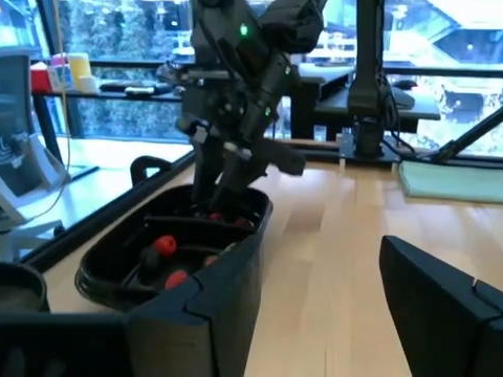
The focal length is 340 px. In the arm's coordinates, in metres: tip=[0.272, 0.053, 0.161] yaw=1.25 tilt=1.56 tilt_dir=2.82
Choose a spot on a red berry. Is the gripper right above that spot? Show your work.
Red berry: pixel (166, 242)
Spot straight below the gripper: below the image
Gap right in the image ~ -0.155 m
Gap up in the image ~ 0.251 m
Image right, in the arm's axes = (cos(yaw), sin(yaw)) = (cos(1.25), sin(1.25)) = (0.315, 0.949)
Image up, in the arm's axes = (-sin(yaw), cos(yaw)) = (-0.949, 0.315)
Move = gap right * image right + gap up * image up = -0.155 * (0.315, 0.949) + 0.251 * (-0.949, 0.315) = (-0.287, -0.068) m
Goal = tip + move = (0.272, 0.053) + (-0.287, -0.068) = (-0.015, -0.015) m
Length of the move = sqrt((-0.287)**2 + (-0.068)**2) = 0.295 m
Lined up (within 0.02 m)? 0.295 >= 0.02, so no
